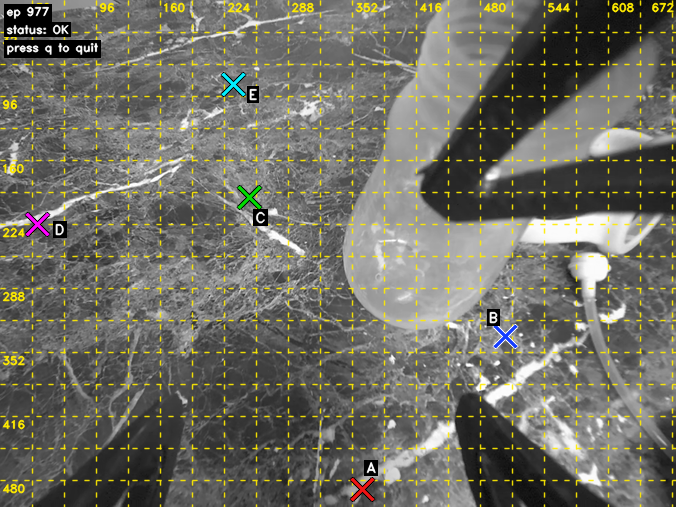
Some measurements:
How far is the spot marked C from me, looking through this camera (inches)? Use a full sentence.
Along the camera's viewing axis, the spot marked C is 8.5 inches out.
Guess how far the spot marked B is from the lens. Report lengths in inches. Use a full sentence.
The range from the camera to the spot marked B is 7.1 inches.
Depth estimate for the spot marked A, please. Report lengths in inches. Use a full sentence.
The distance between the lens and the spot marked A is 5.7 inches.
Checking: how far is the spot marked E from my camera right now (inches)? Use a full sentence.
The range from the camera to the spot marked E is 10.8 inches.
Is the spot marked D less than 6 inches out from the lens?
nope
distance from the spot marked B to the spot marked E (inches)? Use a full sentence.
The direct distance between the spot marked B and the spot marked E works out to 12.0 inches.
